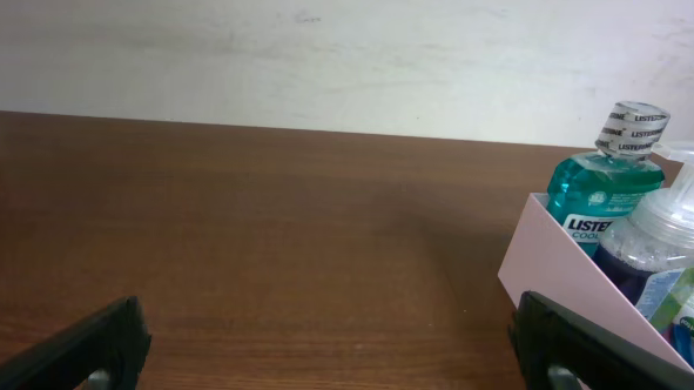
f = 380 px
The forward offset of the teal mouthwash bottle from the gripper's fingertips along the tool axis is 171 mm.
The lateral shift required before the jaws line up with the teal mouthwash bottle is 192 mm to the right.
